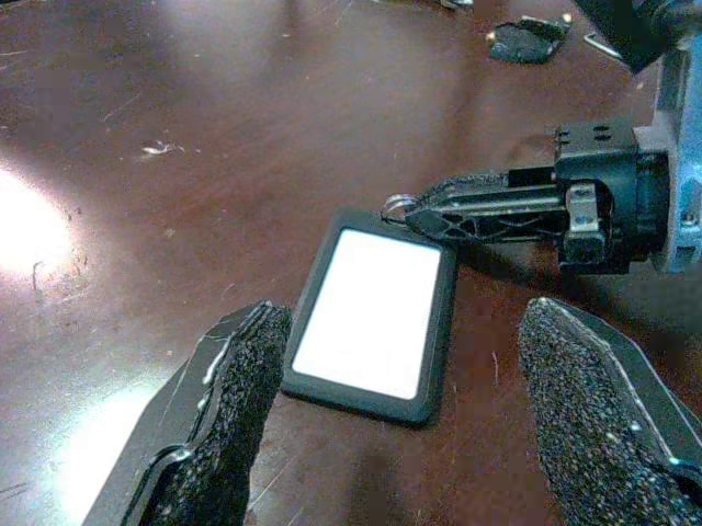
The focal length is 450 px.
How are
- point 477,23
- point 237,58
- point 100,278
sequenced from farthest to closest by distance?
point 477,23 → point 237,58 → point 100,278

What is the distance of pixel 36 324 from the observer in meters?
0.195

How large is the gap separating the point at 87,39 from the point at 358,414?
1.186 feet

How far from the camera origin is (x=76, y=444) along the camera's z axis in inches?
6.46

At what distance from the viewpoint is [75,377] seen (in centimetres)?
18.1

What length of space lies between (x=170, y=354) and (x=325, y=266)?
0.079 metres

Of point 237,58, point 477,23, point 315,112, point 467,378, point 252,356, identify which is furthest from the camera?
point 477,23

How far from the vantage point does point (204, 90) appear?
314 millimetres

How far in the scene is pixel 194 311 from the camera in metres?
0.203

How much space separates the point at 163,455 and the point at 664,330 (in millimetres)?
220

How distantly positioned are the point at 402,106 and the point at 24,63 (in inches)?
10.97

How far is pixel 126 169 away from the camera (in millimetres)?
261

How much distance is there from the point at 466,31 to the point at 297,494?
37.9cm

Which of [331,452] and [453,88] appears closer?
[331,452]

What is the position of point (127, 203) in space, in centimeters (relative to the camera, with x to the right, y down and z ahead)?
(-12.6, -3.1, 24.4)

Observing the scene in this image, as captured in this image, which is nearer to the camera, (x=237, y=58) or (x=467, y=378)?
(x=467, y=378)

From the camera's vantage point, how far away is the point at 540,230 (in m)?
0.190

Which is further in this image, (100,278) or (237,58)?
(237,58)

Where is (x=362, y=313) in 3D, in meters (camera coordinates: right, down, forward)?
(0.003, 0.024, 0.201)

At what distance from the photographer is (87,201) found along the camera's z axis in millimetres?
244

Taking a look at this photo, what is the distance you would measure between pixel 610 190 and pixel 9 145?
0.327 m

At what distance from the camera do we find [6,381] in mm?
179

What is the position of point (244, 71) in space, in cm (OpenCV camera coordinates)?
(-8.4, -14.0, 33.1)
